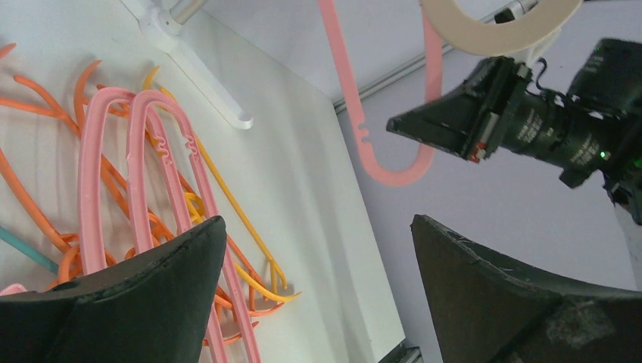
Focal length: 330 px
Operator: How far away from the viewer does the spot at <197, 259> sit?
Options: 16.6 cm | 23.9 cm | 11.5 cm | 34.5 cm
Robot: 11.5 cm
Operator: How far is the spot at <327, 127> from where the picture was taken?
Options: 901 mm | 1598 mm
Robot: 901 mm
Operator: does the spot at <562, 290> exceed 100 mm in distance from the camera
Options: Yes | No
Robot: No
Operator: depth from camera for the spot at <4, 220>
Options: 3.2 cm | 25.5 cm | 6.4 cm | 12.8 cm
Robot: 25.5 cm
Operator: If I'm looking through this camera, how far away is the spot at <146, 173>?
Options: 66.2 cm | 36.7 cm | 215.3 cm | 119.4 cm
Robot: 36.7 cm
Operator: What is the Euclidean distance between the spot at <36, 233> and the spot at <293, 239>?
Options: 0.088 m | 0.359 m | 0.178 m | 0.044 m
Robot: 0.359 m
